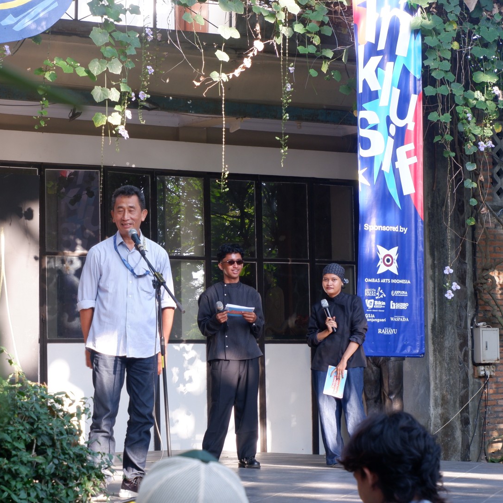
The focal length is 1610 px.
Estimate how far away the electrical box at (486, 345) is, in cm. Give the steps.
Opposite edges: (486, 326), (486, 364)
Real size: about 37.9 cm
Size in the image = 364 - 326 = 38 px
Distance from the camera = focal length * real size / size in the image = 1610 * 37.9 / 38 = 1605.8 cm
